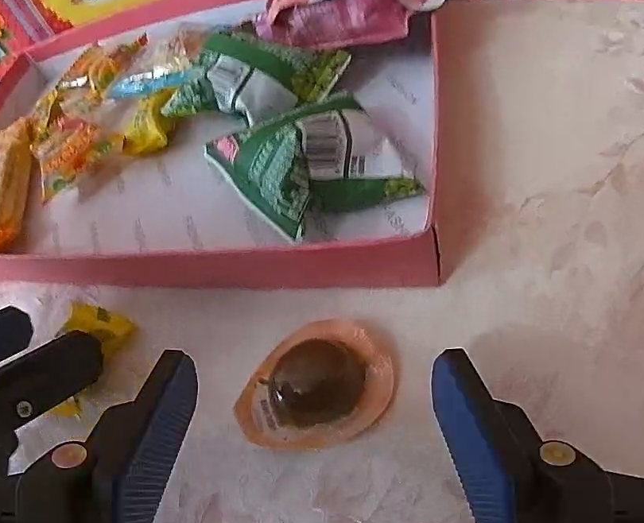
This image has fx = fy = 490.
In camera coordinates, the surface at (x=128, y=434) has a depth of 0.082 metres.
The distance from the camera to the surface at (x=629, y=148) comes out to 0.152 metres.
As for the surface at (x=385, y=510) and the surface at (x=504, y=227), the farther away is the surface at (x=504, y=227).
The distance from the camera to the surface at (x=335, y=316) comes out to 0.155 metres.
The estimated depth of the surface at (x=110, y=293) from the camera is 0.183 metres.
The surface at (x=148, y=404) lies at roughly 0.092 metres from the camera.
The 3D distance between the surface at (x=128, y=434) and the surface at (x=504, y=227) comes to 0.129 metres.
